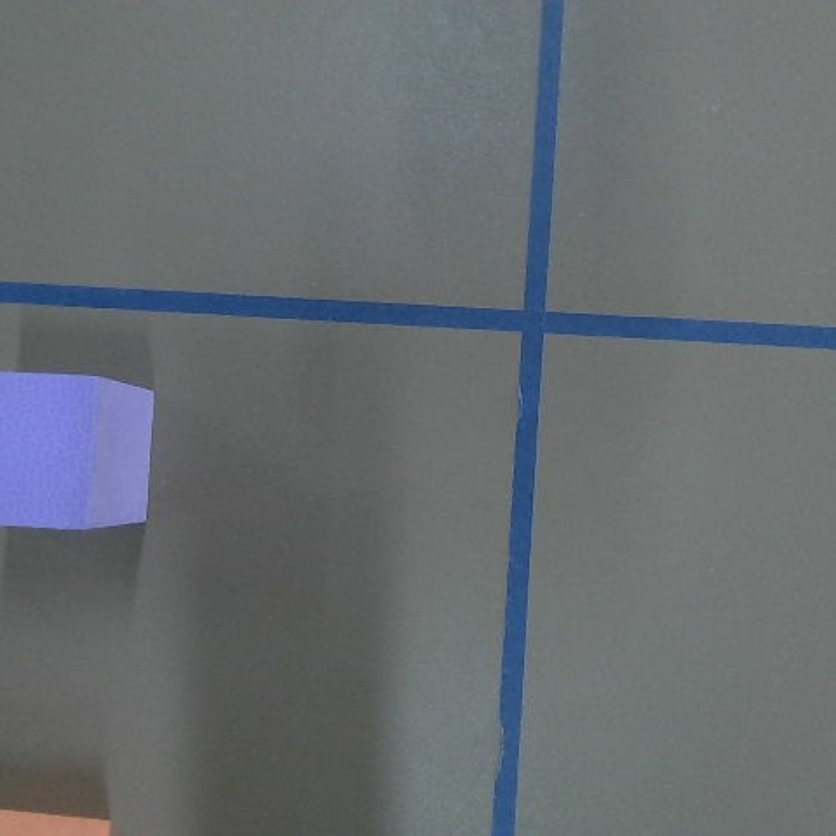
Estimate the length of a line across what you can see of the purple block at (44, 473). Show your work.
Real span ≈ 6.1 cm
Edge pixels: (42, 529), (50, 372)
Span in the image = √((50 − 42)² + (529 − 372)²) = 157 px
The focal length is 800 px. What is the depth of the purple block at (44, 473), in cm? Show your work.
Distance from the camera = focal length × real span / span in the image = 800 × 6.1 / 157 = 31.1 cm
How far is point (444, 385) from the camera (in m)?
0.37
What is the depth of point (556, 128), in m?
0.38
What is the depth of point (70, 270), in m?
0.38
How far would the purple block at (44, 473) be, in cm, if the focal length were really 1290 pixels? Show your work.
Distance from the camera = focal length × real span / span in the image = 1290 × 6.1 / 157 = 50.1 cm
